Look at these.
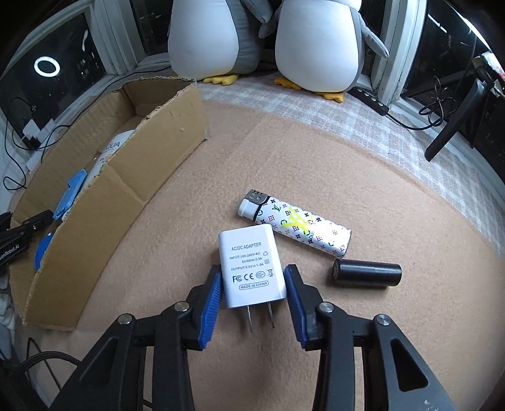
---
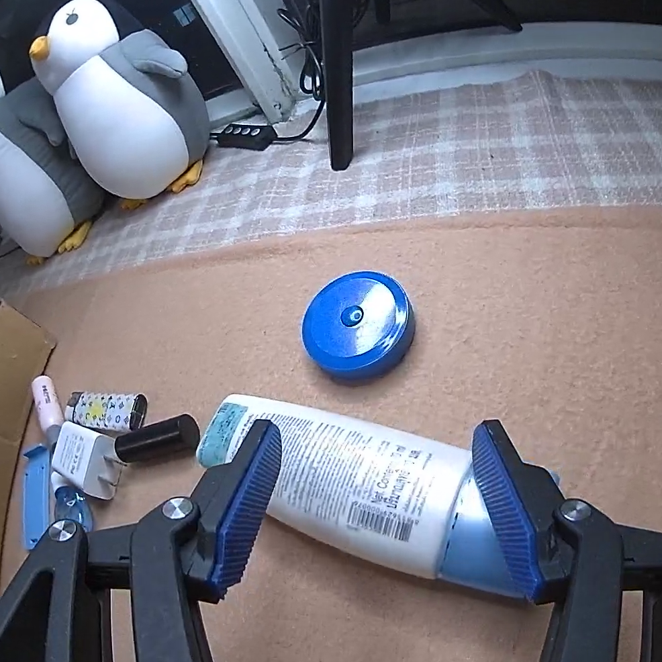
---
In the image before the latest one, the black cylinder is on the right.
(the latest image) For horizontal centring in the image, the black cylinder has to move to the right.
